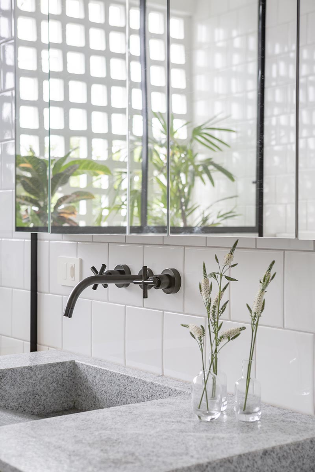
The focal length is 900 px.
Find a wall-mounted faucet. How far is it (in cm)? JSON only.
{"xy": [125, 281], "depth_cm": 199.0}
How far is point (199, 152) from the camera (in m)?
1.801
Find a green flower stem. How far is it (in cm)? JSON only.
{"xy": [250, 360], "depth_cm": 165.5}
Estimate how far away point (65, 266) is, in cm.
239.1
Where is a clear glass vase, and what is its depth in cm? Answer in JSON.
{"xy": [248, 394], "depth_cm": 166.5}
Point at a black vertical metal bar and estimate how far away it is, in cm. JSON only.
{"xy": [34, 292], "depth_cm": 252.9}
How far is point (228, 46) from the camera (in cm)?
173.8
